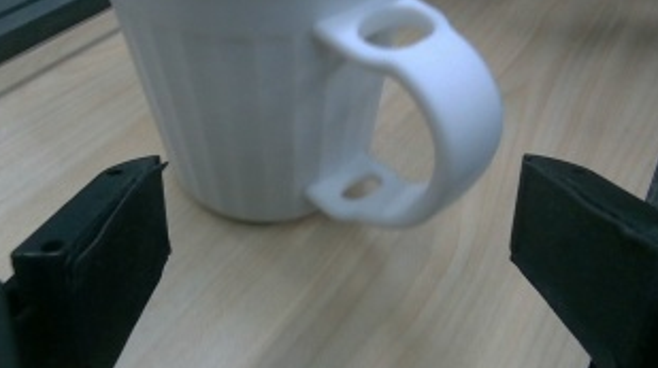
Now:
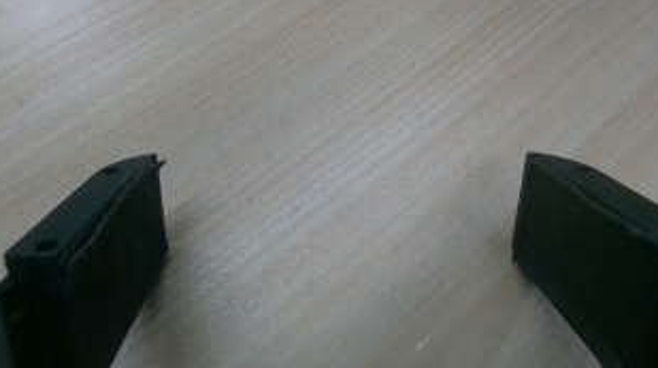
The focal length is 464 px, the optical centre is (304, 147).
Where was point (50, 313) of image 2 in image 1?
on the gripper
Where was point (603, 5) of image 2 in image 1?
hidden
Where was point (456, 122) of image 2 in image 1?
out of view
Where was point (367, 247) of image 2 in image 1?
out of view
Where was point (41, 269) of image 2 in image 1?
on the gripper
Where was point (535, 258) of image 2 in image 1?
on the gripper
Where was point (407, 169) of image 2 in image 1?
out of view
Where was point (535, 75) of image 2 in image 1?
out of view
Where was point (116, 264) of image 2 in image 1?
on the gripper
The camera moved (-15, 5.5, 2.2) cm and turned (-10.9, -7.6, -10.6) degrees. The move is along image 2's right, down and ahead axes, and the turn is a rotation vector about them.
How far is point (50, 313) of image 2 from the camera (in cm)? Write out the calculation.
Match in image 1: it moves with the camera, so can't triangulate
Depth ≈ 6.0 cm
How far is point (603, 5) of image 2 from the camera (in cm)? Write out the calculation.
Match in image 1: hidden, so can't triangulate
Depth ≈ 14.8 cm
